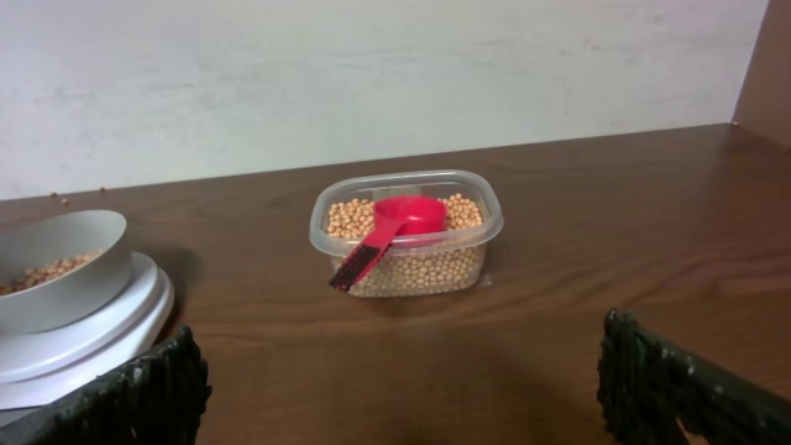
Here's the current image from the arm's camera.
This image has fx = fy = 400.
To line up with the white scale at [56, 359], the gripper must shift left.
In the pointing direction, the distance still to close between the jaws and the red plastic scoop at [399, 209] is 0.265 m.
The straight-line distance between the gripper tips and the bowl at [51, 304] is 0.307 m.
Along where the gripper points, the separation between its tips and the white scale is 0.139 m.
